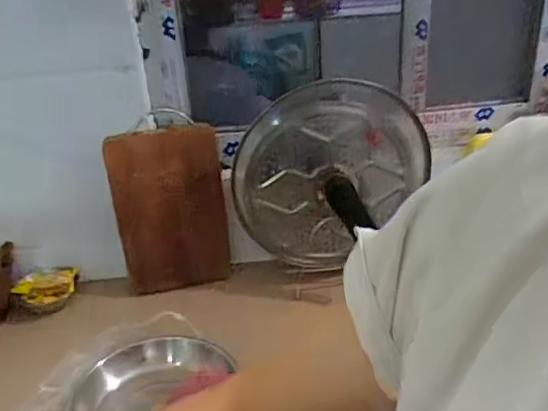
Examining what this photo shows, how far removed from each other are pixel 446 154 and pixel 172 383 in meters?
0.59

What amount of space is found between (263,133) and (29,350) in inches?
20.95

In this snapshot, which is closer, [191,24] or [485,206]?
[485,206]

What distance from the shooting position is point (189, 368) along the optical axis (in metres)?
0.81

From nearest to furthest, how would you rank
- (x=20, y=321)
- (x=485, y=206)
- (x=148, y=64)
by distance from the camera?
(x=485, y=206)
(x=148, y=64)
(x=20, y=321)

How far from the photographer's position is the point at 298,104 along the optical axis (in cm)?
88.1

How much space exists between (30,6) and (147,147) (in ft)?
1.02

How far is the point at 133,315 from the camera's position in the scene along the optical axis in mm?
1018

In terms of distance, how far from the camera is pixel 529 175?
0.740ft

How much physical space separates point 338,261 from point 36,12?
66.1 cm

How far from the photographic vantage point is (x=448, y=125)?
0.99 m

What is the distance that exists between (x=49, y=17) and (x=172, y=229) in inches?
16.38

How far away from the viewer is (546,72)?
0.95m

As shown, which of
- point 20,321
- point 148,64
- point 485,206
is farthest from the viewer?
point 20,321

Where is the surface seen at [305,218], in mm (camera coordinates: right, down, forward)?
(52, 22, 947)

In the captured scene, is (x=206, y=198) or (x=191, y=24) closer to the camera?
(x=191, y=24)

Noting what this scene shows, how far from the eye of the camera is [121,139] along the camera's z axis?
918 millimetres

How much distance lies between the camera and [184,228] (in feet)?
3.33

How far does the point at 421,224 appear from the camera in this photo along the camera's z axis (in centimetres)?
26.1

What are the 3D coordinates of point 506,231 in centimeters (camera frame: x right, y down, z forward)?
(8.9, 1.0, 21.9)

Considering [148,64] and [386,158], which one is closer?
[148,64]

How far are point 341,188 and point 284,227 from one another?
11.4cm

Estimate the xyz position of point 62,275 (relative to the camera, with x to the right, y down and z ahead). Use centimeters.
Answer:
(-36.0, 12.0, 97.9)
